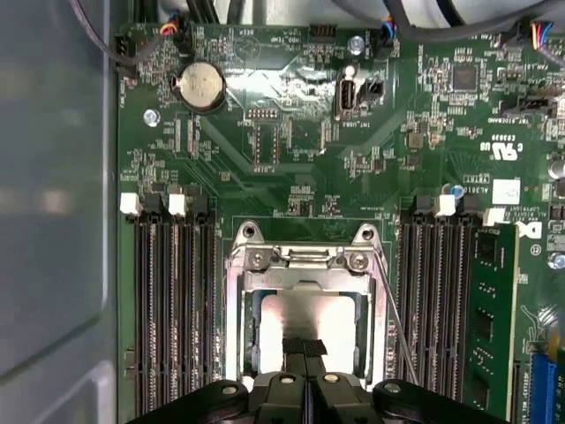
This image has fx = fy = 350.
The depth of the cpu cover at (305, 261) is 0.160 m.
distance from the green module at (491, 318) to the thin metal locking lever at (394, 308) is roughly 0.040 m
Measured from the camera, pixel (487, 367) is 0.148 m away.
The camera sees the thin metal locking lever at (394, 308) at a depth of 0.165 m.
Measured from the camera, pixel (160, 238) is 0.161 m away.
